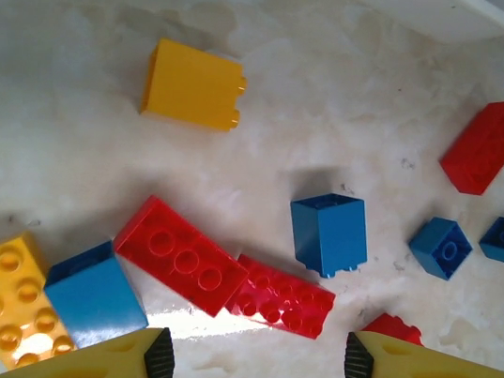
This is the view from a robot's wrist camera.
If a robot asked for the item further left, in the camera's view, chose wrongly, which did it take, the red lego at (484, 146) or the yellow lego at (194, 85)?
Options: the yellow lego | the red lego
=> the red lego
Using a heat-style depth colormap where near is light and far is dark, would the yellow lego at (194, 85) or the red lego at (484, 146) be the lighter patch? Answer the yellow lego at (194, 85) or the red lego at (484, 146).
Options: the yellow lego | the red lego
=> the yellow lego
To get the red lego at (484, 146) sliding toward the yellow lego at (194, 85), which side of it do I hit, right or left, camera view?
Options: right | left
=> right
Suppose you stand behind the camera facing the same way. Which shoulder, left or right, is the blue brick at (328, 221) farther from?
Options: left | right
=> left
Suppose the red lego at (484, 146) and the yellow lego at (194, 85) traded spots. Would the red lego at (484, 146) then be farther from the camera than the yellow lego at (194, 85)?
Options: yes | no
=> no
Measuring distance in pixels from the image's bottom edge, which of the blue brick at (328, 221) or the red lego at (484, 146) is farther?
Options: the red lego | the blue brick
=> the red lego
